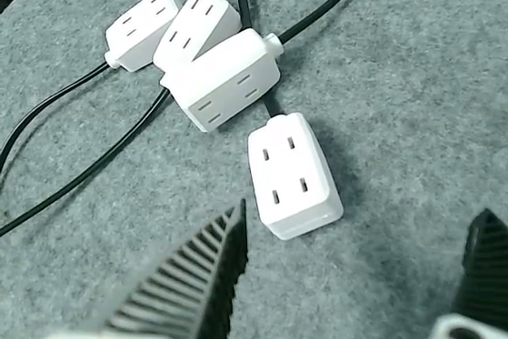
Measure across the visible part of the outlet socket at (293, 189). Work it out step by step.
Real size ~ 4.8 cm
Edges: (268, 120), (308, 231)
Size in the image = sqrt((308 - 268)**2 + (231 - 120)**2) = 118 px
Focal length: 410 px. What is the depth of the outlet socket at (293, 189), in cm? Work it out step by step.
Depth = focal length * real size / size in the image = 410 * 4.8 / 118 = 16.7 cm
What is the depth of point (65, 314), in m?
0.188
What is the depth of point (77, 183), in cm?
21.7
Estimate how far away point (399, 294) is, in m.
0.146
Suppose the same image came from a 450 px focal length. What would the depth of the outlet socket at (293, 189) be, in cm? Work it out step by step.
Depth = focal length * real size / size in the image = 450 * 4.8 / 118 = 18.3 cm
